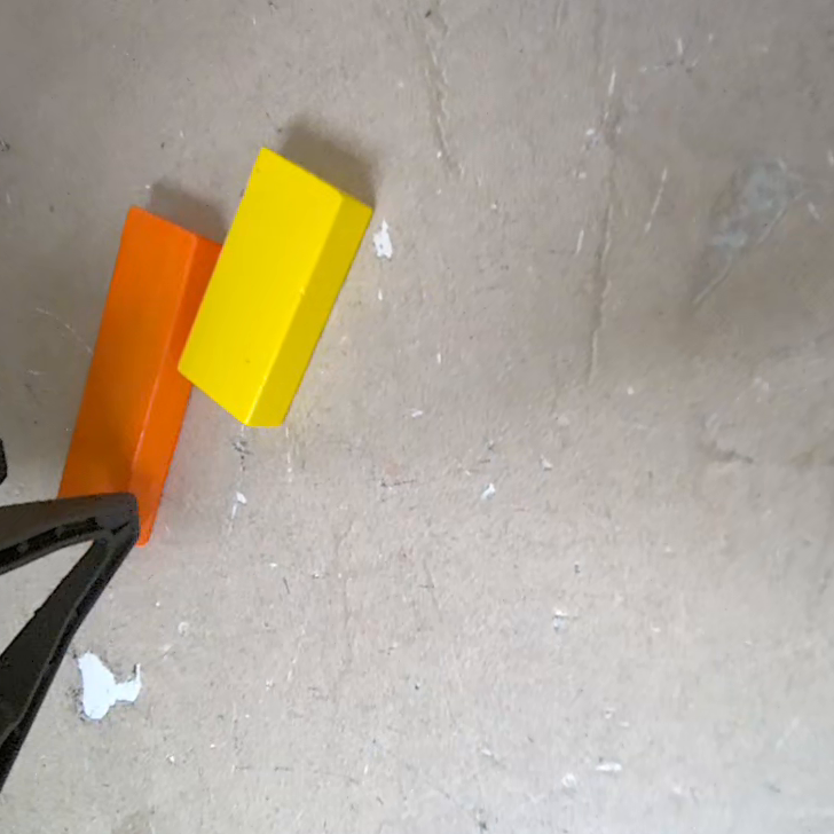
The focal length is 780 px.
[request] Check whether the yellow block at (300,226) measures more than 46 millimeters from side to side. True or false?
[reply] False.
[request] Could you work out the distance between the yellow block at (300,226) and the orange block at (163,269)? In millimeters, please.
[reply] 48 millimeters.
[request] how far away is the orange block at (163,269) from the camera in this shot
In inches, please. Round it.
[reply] 9 inches.
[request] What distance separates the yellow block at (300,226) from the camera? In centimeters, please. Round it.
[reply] 19 centimeters.
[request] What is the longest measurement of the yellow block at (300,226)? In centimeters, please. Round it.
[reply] 6 centimeters.
